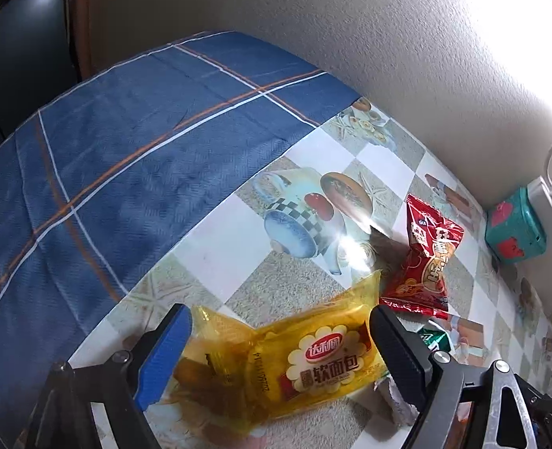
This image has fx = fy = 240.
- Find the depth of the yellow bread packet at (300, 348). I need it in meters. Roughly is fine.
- 0.10 m
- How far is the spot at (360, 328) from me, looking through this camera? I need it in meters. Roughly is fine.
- 0.11 m
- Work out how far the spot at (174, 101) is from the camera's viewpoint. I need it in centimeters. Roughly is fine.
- 21 cm
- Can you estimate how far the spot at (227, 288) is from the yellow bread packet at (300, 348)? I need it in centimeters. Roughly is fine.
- 6 cm
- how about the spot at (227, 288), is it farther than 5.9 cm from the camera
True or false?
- true
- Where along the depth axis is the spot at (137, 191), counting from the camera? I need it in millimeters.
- 159 mm
